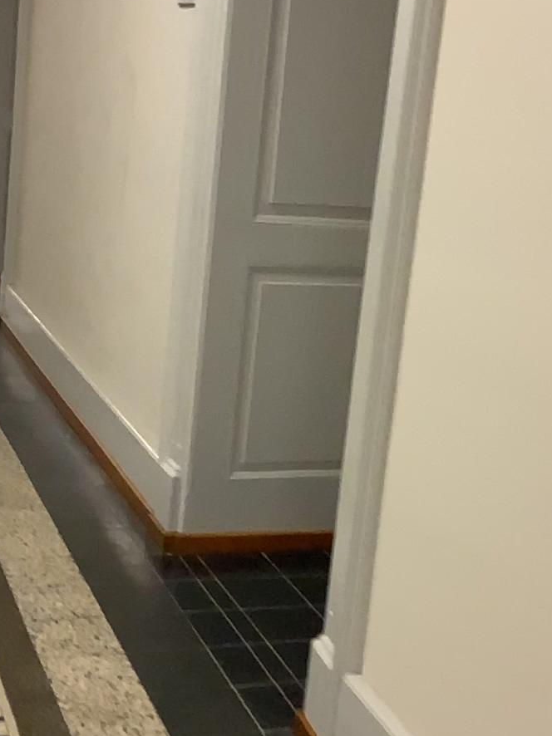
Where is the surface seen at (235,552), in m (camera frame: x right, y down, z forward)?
(-0.11, 0.53, 3.78)

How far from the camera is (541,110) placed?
2072mm

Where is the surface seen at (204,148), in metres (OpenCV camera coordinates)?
(-0.19, -0.58, 3.49)

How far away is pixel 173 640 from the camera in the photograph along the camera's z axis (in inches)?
126

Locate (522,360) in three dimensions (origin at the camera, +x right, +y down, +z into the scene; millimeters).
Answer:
(394, -13, 2111)

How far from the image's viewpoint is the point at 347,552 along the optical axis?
265cm

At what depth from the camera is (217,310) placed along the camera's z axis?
140 inches

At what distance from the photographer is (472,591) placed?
2244 millimetres

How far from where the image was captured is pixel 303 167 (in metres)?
3.62

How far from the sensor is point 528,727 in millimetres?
2075

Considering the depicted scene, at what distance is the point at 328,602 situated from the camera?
8.99 feet

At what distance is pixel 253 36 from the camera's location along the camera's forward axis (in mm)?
3466
